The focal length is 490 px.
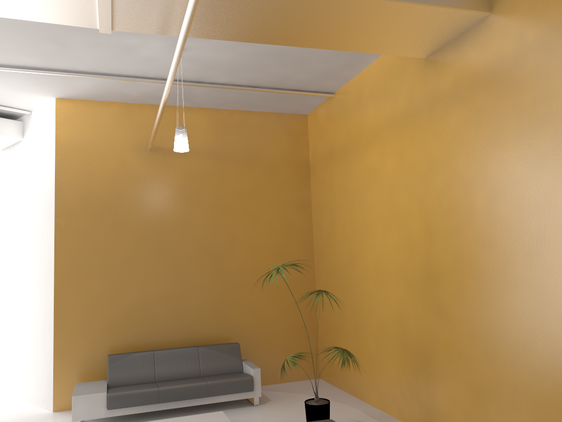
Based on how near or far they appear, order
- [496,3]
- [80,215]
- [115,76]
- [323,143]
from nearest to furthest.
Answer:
[496,3]
[115,76]
[80,215]
[323,143]

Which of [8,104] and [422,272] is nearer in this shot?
[422,272]

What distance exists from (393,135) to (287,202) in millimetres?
2739

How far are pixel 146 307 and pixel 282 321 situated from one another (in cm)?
217

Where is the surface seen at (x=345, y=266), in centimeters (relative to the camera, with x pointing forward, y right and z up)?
(718, 95, -81)

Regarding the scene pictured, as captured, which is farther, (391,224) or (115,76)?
(115,76)

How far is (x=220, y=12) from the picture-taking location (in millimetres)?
4068

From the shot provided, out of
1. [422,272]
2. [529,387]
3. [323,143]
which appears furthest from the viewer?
[323,143]

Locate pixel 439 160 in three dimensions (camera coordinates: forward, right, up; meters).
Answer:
(5.10, 1.67, 0.53)

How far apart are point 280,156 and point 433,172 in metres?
3.54

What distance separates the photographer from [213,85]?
6.88m

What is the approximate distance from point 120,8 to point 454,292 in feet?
13.2

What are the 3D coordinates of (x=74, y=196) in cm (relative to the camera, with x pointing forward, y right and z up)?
(717, -303, 21)

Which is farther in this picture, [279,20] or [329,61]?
[329,61]

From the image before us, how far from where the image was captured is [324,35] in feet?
15.2

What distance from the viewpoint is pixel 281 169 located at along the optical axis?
828 cm

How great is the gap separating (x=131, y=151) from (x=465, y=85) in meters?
4.95

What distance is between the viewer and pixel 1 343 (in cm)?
807

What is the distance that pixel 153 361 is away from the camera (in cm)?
688

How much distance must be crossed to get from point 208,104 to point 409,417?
534cm

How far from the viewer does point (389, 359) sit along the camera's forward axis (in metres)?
6.04

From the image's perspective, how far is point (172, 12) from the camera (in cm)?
402

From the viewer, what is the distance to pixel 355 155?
22.5 ft
